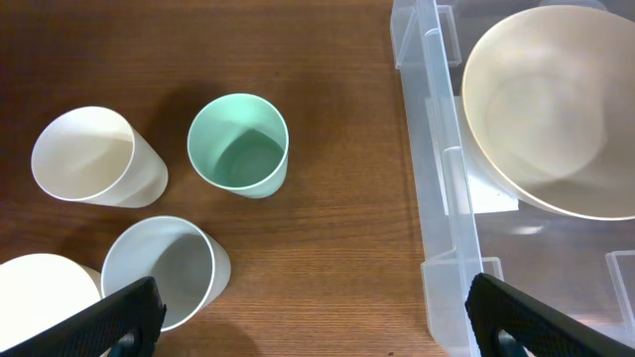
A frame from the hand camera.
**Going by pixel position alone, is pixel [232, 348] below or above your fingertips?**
below

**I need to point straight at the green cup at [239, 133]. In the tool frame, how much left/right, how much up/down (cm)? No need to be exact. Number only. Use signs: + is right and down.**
-7, 2

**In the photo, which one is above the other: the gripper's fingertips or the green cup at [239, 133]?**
the green cup at [239, 133]

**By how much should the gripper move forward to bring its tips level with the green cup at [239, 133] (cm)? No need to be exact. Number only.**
22

